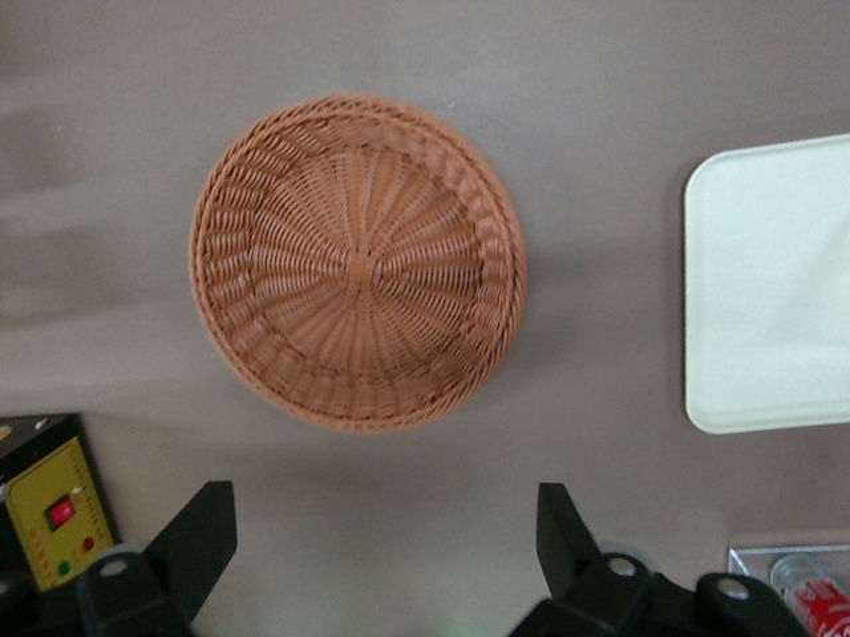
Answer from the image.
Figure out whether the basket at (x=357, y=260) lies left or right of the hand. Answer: left
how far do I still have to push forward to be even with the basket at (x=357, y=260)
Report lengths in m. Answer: I'd say 0.330 meters.
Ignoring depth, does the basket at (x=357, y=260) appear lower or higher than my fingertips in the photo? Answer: The basket at (x=357, y=260) is higher in the photo.
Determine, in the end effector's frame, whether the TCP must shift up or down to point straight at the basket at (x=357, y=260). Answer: It's up.
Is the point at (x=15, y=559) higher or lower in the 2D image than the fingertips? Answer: In the 2D image, the point at (x=15, y=559) appears lower than the fingertips.
